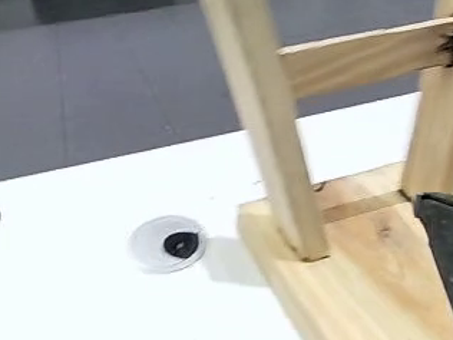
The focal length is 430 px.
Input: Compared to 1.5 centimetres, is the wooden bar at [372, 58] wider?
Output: Yes
